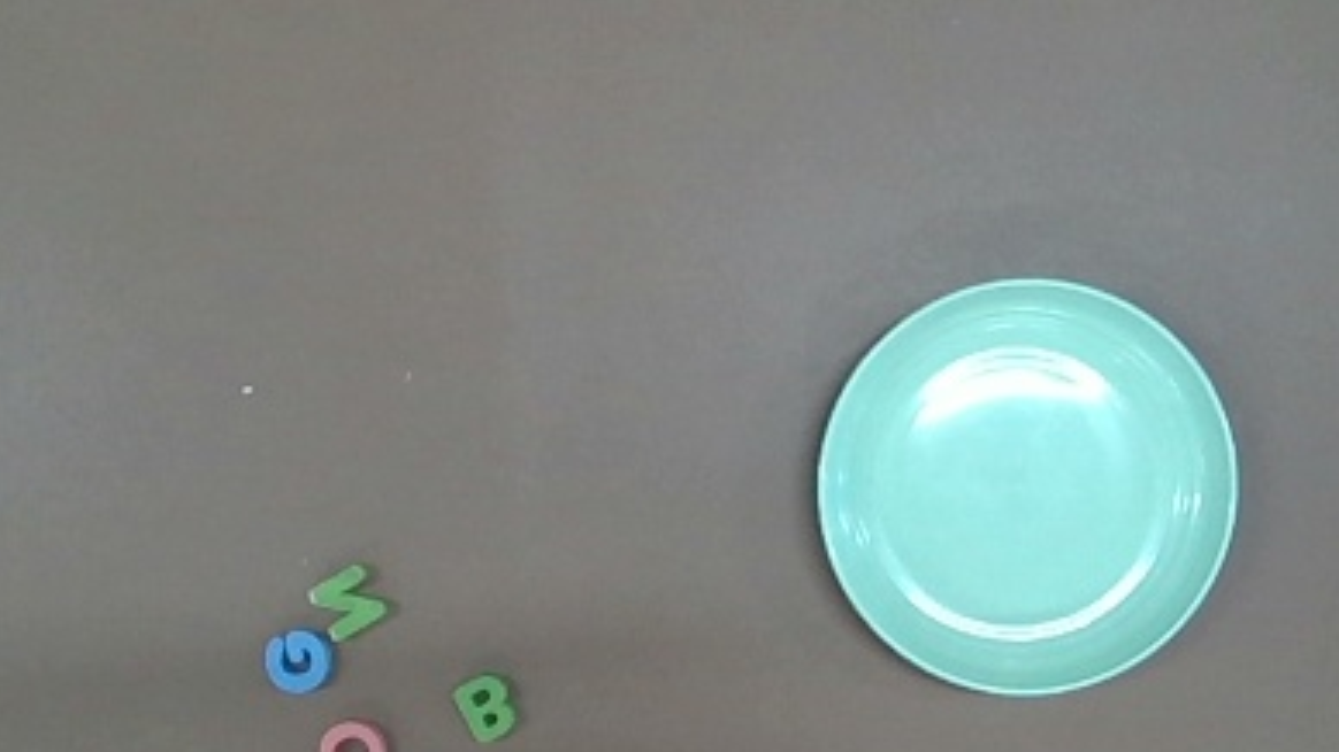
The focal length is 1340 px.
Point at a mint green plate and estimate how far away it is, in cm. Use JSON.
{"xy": [1030, 443], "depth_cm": 65.3}
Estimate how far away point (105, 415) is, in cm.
67.4
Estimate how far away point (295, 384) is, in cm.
66.9
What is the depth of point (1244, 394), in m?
0.65
